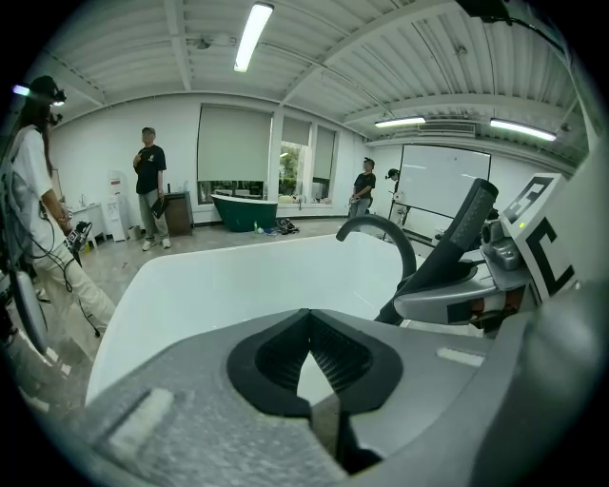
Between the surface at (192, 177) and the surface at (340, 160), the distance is 142.4 inches.
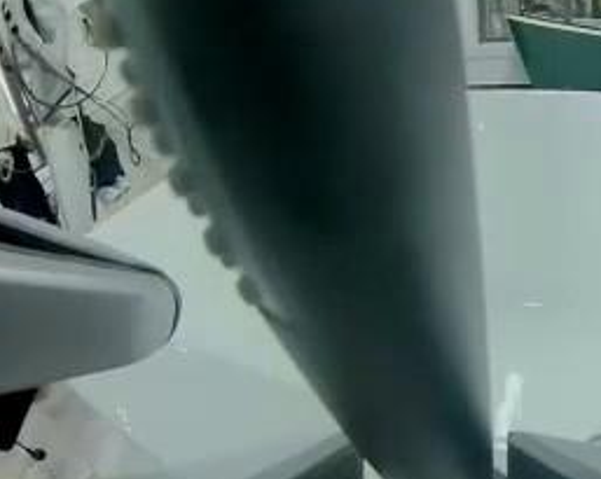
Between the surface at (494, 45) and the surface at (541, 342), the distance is 110.8 inches.
